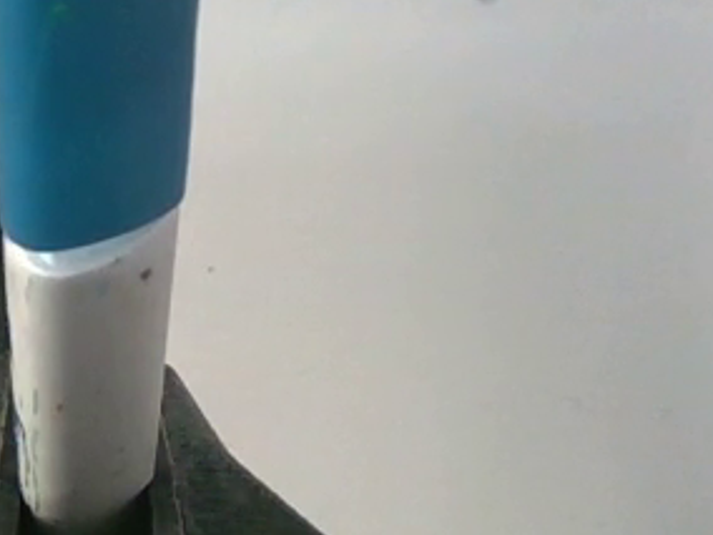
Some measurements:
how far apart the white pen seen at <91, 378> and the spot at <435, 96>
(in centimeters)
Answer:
approx. 38.7 cm
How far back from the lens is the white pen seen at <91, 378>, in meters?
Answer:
approx. 0.085 m
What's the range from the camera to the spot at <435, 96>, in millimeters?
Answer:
approx. 460 mm
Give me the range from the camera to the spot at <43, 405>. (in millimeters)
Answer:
approx. 86 mm
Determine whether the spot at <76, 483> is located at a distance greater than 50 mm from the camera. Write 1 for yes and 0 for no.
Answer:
1
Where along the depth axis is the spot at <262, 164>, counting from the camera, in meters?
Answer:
approx. 0.444 m
